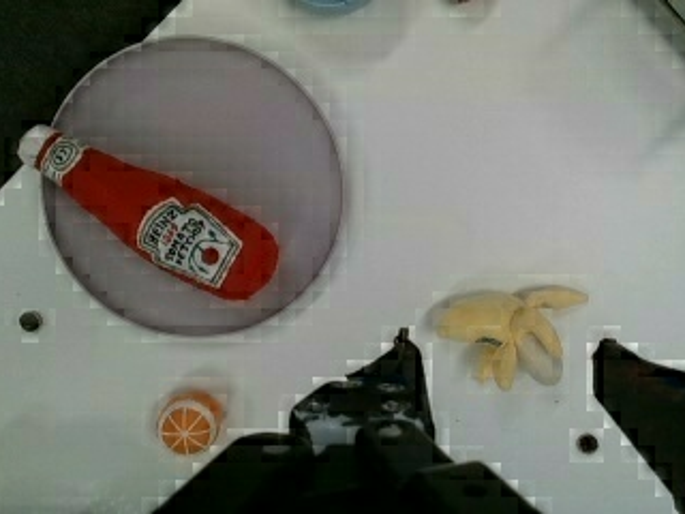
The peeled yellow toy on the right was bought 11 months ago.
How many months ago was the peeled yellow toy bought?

It was bought 11 months ago.

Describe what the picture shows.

A toy ketchup bottle rests on a round plate on a white surface, with a peeled toy banana, a small orange item and black gripper jaws nearby.

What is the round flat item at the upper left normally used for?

Serving or holding food

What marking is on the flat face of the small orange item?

White lines like citrus segments

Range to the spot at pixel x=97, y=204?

About 20.8in.

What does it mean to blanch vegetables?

Boil briefly, then cool in ice water

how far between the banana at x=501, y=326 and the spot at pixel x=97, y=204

About 13.5in.

